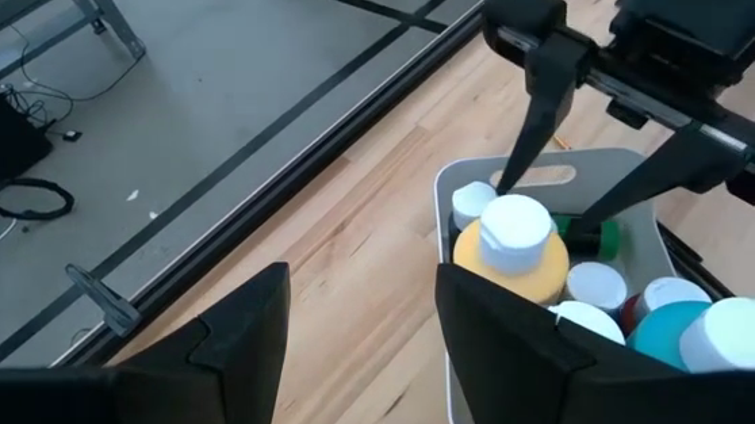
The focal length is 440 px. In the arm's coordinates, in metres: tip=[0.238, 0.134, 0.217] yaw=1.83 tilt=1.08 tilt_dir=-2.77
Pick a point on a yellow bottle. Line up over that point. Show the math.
Yellow bottle: pixel (509, 247)
Where the gripper would land: below the image
Offset right in the image ≈ 0.051 m
Offset up in the image ≈ 0.045 m
Image right, in the arm's axes = (cos(yaw), sin(yaw)) = (cos(1.83), sin(1.83)) = (-0.256, 0.967)
Image up, in the arm's axes = (-sin(yaw), cos(yaw)) = (-0.967, -0.256)
Move = offset right * image right + offset up * image up = 0.051 * (-0.256, 0.967) + 0.045 * (-0.967, -0.256) = (-0.057, 0.038) m
New position = tip + move = (0.238, 0.134) + (-0.057, 0.038) = (0.181, 0.172) m
Length of the move = sqrt((-0.057)^2 + 0.038^2) = 0.069 m
Already lined up (within 0.02 m)? 0.069 >= 0.02, so no
